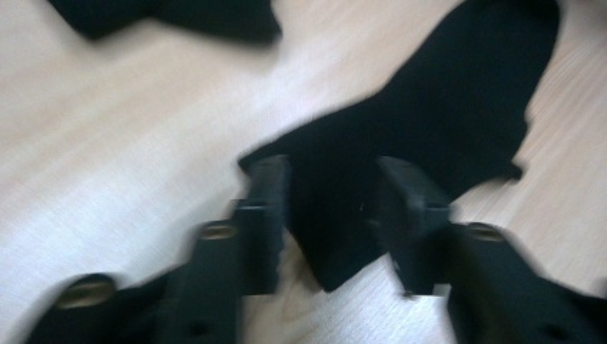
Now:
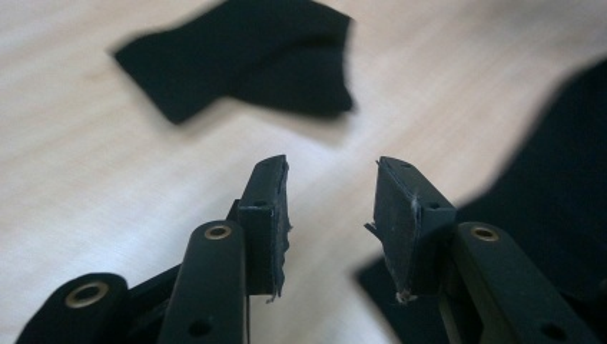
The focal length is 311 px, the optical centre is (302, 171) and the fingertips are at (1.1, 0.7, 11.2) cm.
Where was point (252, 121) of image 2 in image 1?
[176, 44]
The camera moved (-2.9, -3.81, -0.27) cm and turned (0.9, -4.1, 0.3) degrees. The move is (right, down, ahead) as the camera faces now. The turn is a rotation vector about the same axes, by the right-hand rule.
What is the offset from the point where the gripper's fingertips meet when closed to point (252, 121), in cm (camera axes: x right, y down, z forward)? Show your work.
Match in image 1: (176, 44)
Lens distortion: small
Without the rotation = (176, 44) rotated by (-0.9, 4.1, -0.3) degrees = (201, 53)
Shift in y = 53 - 121 = -68 px
Pixels from centre = 53 - 171 = -118 px
Depth = (focal length × move down - pixels from centre × move ahead) / shift = (311 × (-3.81) - (-118) × (-0.27)) / (-68) = (-1184.91 - 31.86) / (-68) = -1216.77 / (-68) = 17.9 cm
Right of the camera = (x - centre x) × depth / focal length = (252 - 302) × 17.9 / 311 = -2.9 cm
Down from the camera = (y - centre y) × depth / focal length = (121 - 171) × 17.9 / 311 = -2.9 cm
Offset = (right, down, depth) - fingertips = (-2.9, -2.9, 17.9) - (1.1, 0.7, 11.2) = (-4.0, -3.6, 6.7) cm
Would closing now pinch that exact spot? no
